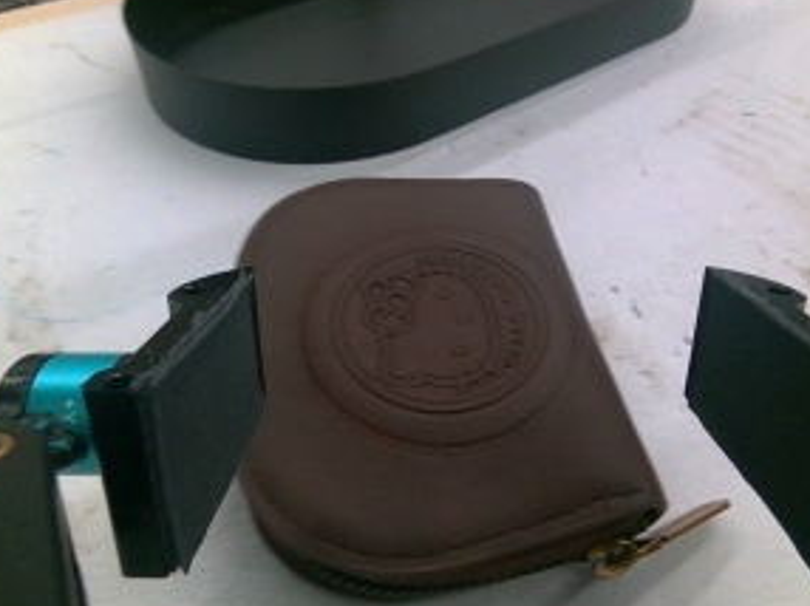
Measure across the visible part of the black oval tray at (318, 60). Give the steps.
Real size ~ 19.1 cm
Opposite edges: (140, 60), (604, 60)
Size in pixels = 604 - 140 = 464 px
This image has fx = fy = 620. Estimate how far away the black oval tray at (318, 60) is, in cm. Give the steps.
Depth = focal length * real size / size in pixels = 620 * 19.1 / 464 = 25.5 cm
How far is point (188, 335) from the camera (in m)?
0.077
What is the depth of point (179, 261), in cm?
18.9
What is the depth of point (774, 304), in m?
0.087
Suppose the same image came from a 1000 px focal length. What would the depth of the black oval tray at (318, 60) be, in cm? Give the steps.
Depth = focal length * real size / size in pixels = 1000 * 19.1 / 464 = 41.2 cm
